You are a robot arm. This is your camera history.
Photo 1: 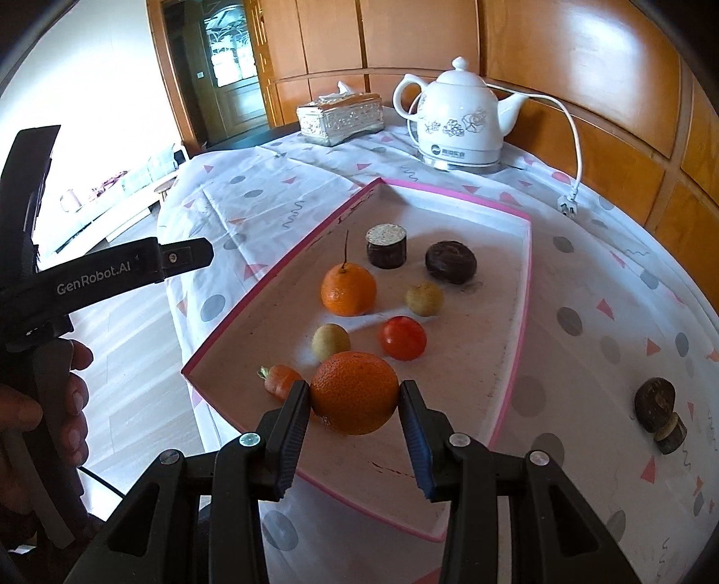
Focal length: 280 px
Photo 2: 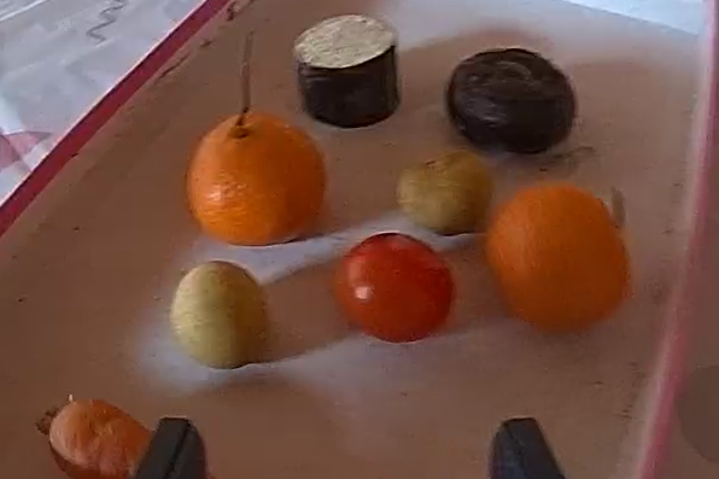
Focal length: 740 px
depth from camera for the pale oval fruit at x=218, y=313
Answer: 18.6 cm from the camera.
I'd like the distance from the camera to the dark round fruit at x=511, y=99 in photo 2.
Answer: About 23.2 cm.
